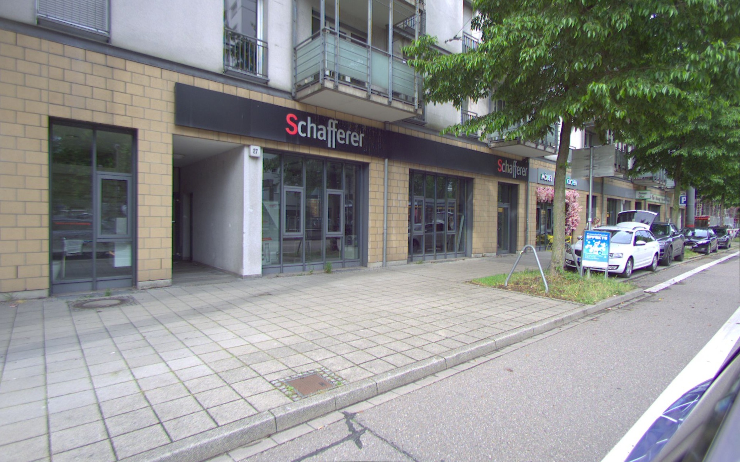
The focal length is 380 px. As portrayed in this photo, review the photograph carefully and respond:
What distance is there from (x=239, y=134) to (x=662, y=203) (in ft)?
121

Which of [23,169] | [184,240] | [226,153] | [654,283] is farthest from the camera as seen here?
[184,240]

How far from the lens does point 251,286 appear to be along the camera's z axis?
7.84 m

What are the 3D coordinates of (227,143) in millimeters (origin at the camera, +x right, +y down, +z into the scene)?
(-3125, -1820, 8675)

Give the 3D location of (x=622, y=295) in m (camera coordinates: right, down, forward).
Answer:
(5.33, 1.38, 7.91)

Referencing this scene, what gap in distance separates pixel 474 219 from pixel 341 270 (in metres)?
6.60

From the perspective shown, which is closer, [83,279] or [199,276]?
[83,279]

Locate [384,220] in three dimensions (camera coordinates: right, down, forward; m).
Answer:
(0.57, -0.17, 11.40)

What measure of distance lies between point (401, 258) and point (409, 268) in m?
1.11

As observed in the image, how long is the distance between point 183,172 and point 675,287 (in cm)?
1431

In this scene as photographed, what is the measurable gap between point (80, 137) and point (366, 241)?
23.8 feet

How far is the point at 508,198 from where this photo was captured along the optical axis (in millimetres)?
17881

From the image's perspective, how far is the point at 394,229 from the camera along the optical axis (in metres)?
11.8

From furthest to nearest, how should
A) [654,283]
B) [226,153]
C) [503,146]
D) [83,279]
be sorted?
[503,146], [654,283], [226,153], [83,279]

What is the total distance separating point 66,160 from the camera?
9152 mm

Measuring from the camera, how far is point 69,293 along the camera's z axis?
6802 millimetres

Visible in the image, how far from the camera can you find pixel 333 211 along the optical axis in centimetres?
2072

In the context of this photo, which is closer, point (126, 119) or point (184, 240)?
point (126, 119)

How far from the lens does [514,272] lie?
10.6m

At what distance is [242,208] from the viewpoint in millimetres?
8783

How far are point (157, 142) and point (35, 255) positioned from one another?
107 inches

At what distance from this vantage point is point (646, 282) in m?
10.5

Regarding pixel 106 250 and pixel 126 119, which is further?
pixel 106 250
